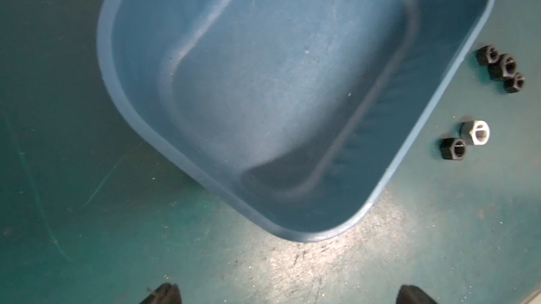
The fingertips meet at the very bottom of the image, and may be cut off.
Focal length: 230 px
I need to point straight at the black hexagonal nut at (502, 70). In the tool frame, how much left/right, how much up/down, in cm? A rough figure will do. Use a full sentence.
To center the black hexagonal nut at (502, 70) on the tool axis, the gripper moves 22 centimetres right and 6 centimetres up.

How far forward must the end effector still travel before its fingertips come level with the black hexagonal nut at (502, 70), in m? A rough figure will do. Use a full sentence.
The approach depth from the fingertips to the black hexagonal nut at (502, 70) is about 0.20 metres.

